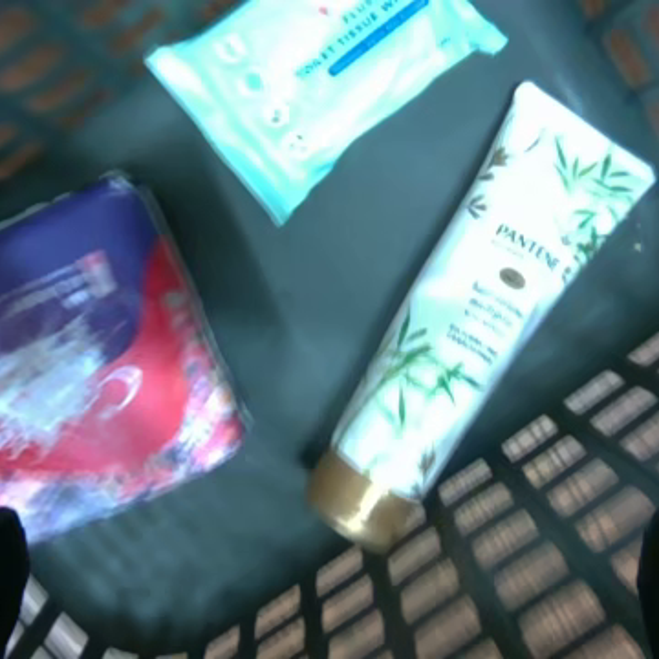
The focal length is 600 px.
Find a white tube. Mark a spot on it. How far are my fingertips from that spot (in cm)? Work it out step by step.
Where the fingertips would meet: pixel (315, 541), depth ≈ 9.5 cm
White tube: pixel (561, 185), depth ≈ 25.5 cm
Ahead = object depth - fingertip depth = 25.5 - 9.5 = 16.0 cm
Right of the fingertips ≈ 10.4 cm
Down from the fingertips ≈ -9.6 cm
Straight-line distance = sqrt(ahead^2 + right^2 + down^2) = sqrt(16.0^2 + 10.4^2 + (-9.6)^2) = 21.4 cm
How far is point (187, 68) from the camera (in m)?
0.24
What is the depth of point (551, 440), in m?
0.26
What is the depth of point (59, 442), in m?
0.23
